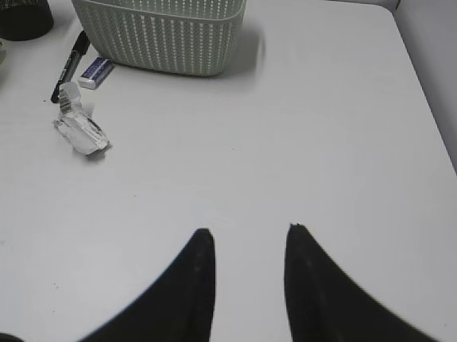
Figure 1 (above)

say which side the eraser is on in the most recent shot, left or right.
left
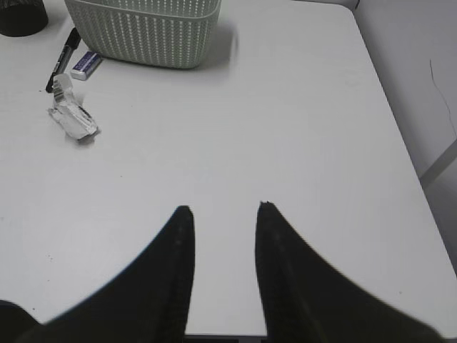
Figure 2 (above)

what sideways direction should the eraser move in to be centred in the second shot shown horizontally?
right
